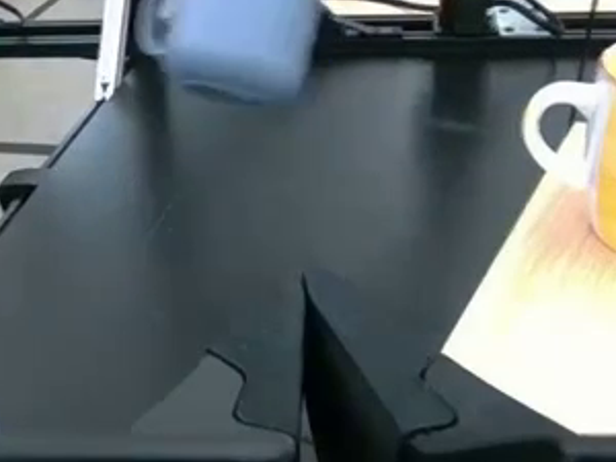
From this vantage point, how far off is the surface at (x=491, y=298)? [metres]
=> 0.369 m
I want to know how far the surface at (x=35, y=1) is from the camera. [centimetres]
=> 297.3 cm
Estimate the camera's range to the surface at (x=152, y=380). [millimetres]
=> 380 mm
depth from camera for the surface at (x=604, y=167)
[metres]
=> 0.363 m
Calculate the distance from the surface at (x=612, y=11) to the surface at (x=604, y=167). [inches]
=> 17.1 in
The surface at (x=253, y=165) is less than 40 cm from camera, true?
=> nope
